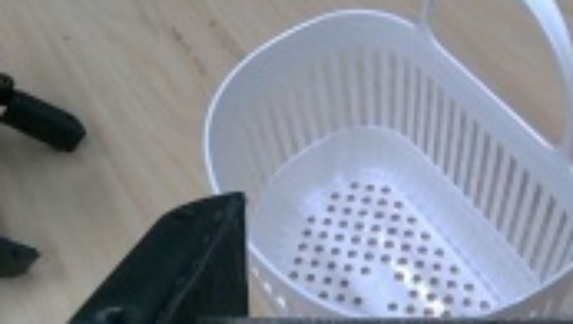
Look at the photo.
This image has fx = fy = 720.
i need the depth for the spot at pixel (x=41, y=47)
A rough figure will do.
49 cm

How far from the camera would you say the spot at pixel (x=521, y=51) is? A rough figure will do.
43 cm

Need depth of the spot at pixel (x=276, y=183) from the camera. A rough figure will do.
36 cm

